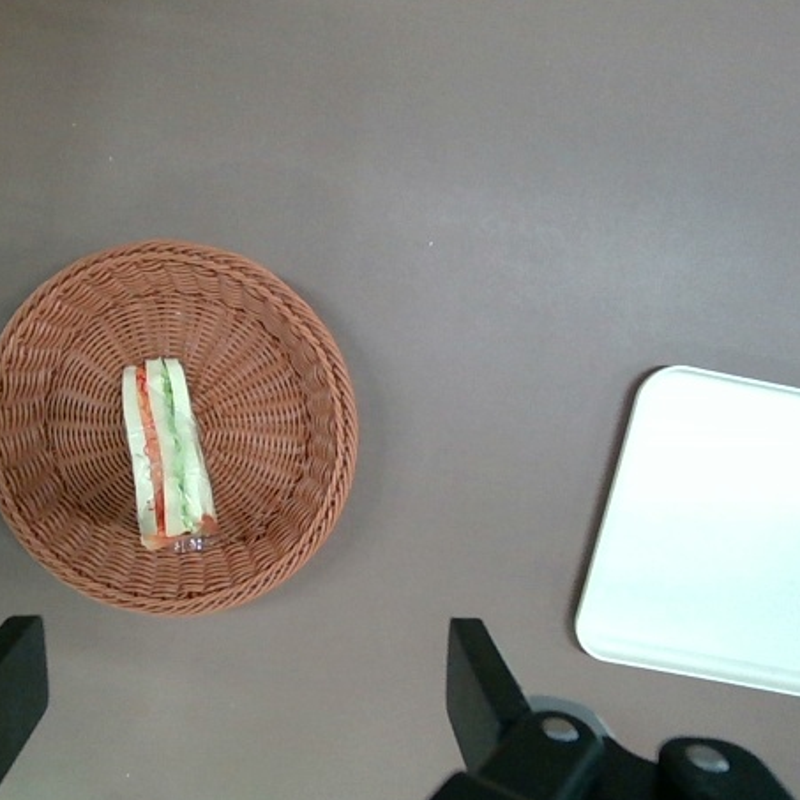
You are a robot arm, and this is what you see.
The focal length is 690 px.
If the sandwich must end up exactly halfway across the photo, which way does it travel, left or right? Right
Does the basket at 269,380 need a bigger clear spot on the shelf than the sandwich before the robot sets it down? Yes
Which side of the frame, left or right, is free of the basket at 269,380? Right
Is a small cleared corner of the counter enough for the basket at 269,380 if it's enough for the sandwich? No
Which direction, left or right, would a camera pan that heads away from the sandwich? Right
